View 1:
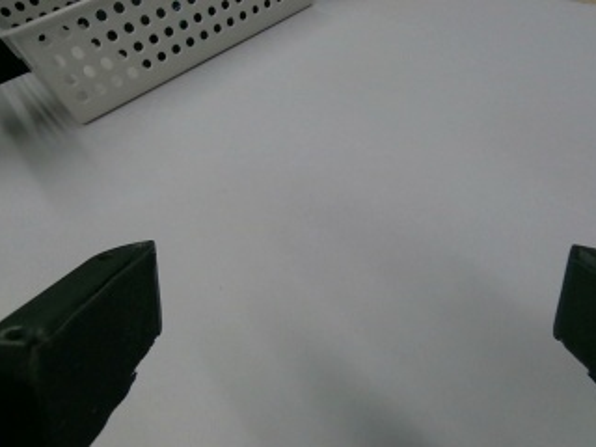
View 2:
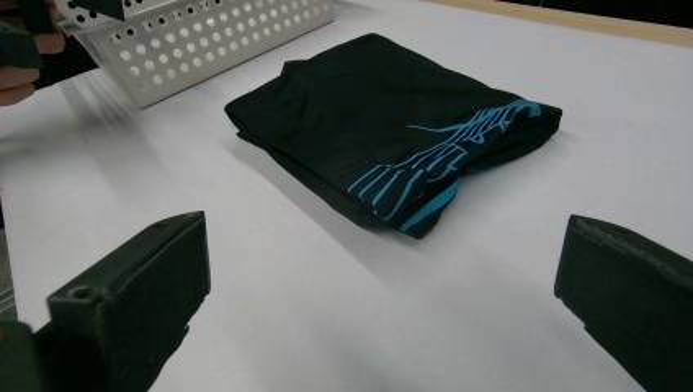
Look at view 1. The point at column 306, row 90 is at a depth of 32.0 cm.
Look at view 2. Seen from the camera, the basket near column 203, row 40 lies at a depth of 36.9 cm.
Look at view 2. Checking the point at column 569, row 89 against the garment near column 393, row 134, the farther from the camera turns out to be the point at column 569, row 89.
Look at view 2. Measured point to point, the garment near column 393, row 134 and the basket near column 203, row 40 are 25.2 cm apart.
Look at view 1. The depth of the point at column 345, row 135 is 27.2 cm.
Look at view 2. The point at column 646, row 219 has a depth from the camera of 18.6 cm.
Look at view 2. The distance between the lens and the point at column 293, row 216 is 22.9 cm.
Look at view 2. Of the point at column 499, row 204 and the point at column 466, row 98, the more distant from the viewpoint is the point at column 466, row 98.
